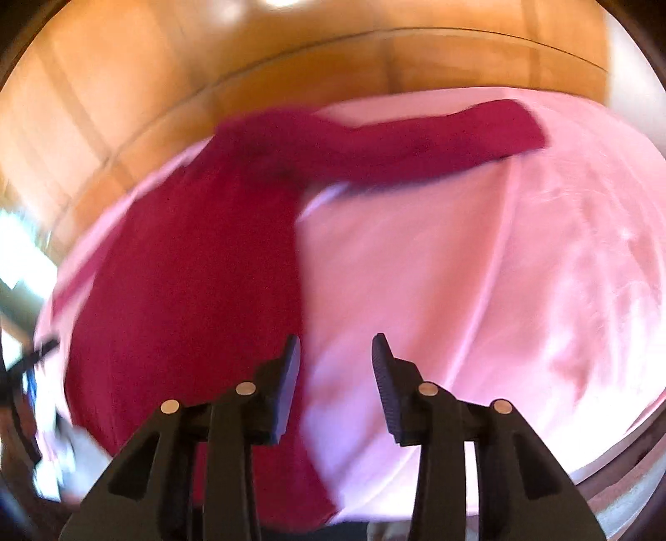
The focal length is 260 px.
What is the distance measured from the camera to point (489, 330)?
0.529ft

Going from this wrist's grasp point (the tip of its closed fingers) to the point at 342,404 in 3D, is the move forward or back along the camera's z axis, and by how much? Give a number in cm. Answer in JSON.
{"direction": "forward", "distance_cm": 3.8}

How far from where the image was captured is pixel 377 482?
0.127 m

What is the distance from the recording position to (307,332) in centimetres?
20.5

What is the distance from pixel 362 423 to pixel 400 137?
1.015 ft

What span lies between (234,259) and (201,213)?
11.7cm

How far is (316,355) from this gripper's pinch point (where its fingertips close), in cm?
7.0

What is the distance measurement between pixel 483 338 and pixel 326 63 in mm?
589

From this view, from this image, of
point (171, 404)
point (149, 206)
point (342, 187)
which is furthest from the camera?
point (149, 206)

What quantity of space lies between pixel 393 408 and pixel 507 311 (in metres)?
0.144

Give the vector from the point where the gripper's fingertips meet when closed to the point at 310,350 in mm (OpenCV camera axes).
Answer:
(-18, 20, 68)

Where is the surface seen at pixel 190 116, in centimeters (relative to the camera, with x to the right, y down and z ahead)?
(-35.7, -40.9, 48.1)

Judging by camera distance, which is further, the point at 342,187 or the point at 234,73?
the point at 234,73

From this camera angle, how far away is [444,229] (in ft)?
0.730

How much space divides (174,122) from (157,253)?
0.443m

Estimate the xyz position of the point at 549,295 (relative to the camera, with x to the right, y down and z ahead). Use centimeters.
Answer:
(17.9, 1.4, 15.6)

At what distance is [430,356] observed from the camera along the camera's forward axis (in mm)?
166

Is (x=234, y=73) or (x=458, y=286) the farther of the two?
(x=234, y=73)

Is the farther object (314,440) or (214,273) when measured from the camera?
(214,273)

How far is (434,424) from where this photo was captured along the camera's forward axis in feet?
0.201

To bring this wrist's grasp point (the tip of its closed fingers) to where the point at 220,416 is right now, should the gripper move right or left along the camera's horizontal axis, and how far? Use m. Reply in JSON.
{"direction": "left", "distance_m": 0.035}

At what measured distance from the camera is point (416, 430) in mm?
65

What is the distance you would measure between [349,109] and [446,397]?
1.688 feet

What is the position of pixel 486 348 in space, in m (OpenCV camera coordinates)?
(0.110, 0.050, 0.155)

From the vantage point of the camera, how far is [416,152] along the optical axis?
272mm

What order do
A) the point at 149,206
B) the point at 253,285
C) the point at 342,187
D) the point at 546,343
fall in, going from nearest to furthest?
the point at 546,343 < the point at 253,285 < the point at 342,187 < the point at 149,206

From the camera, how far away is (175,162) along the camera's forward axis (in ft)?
1.803
